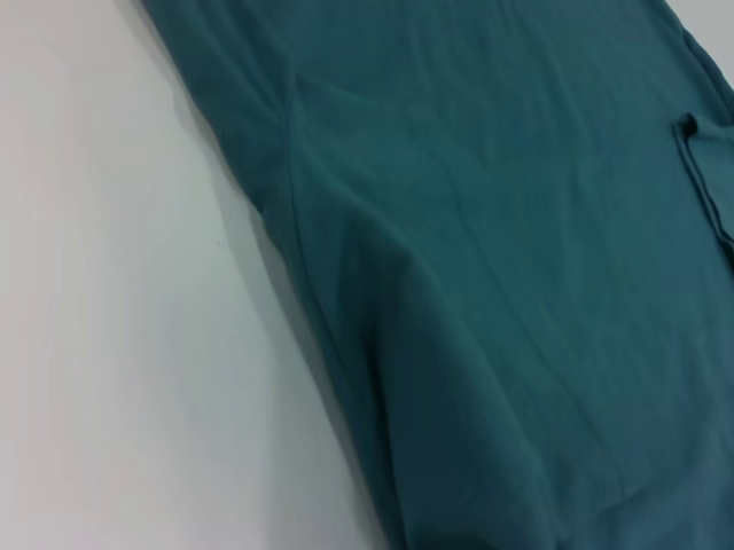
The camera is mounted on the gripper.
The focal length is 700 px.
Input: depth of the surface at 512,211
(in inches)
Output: 12.8 in from the camera.
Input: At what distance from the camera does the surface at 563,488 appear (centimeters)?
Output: Maybe 24.8 cm.
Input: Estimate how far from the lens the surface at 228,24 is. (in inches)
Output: Around 11.1 in.
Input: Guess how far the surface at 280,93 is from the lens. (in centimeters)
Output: Around 26.9 cm.
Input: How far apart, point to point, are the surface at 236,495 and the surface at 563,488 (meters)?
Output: They're about 0.119 m apart.
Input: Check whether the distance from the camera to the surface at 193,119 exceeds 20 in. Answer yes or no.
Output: No
